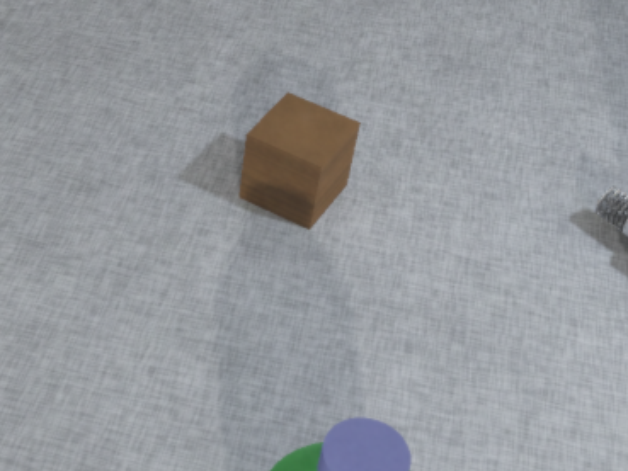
does the spot at pixel (485, 101) sit further than 10 inches away from the lens Yes
Is the distance from the camera to the spot at pixel (616, 118) greater than the distance to the spot at pixel (94, 364)? Yes
how far is it the cube at (298, 160) to the spot at pixel (616, 118)
[inches] 10.1 inches
Estimate how far from the lens the cube at (298, 160) is. [inches] 23.8 inches
